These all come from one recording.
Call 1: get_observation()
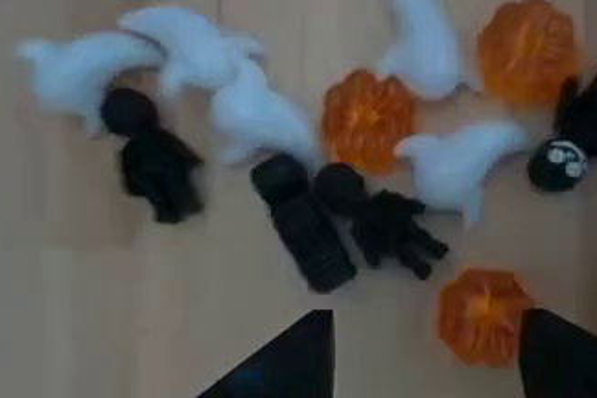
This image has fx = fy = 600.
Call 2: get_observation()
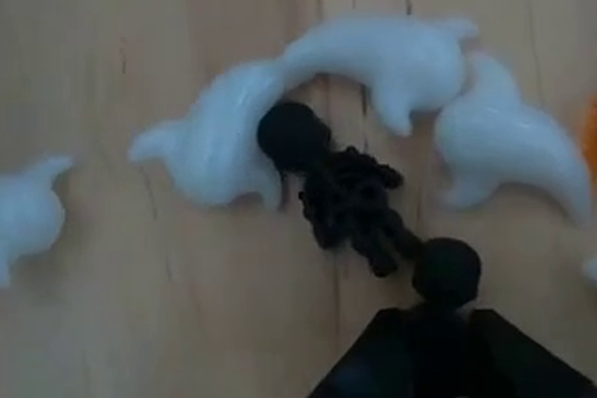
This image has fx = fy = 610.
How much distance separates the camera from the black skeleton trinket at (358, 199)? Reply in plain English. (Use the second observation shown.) About 10.1 cm from the camera.
